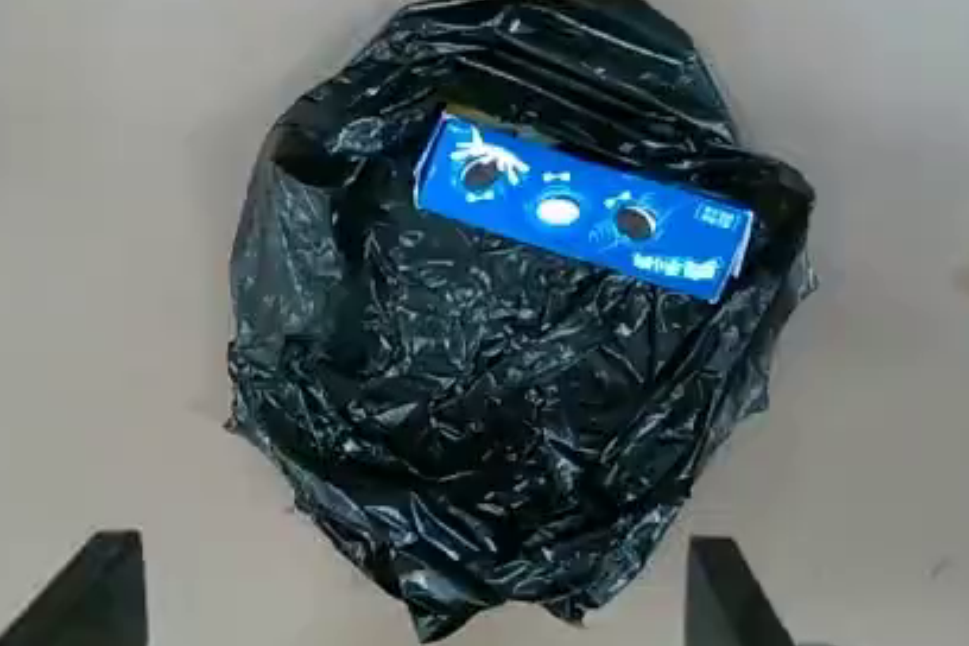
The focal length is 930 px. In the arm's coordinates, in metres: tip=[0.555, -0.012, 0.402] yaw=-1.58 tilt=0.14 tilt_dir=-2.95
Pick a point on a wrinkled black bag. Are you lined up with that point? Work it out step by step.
Wrinkled black bag: pixel (495, 414)
Going straight down, the gripper lands at: (446, 180)
Error right in the image ≈ 0.027 m
Error up in the image ≈ -0.162 m
Image right, in the arm's axes = (cos(yaw), sin(yaw)) = (cos(-1.58), sin(-1.58)) = (-0.009, -1.000)
Image up, in the arm's axes = (-sin(yaw), cos(yaw)) = (1.000, -0.009)
Move = error right * image right + error up * image up = 0.027 * (-0.009, -1.000) + (-0.162) * (1.000, -0.009) = (-0.162, -0.026) m
New position = tip + move = (0.555, -0.012) + (-0.162, -0.026) = (0.393, -0.038) m
Distance to move = sqrt((-0.162)^2 + (-0.026)^2) = 0.164 m
Lined up (within 0.02 m)? 0.164 >= 0.02, so no
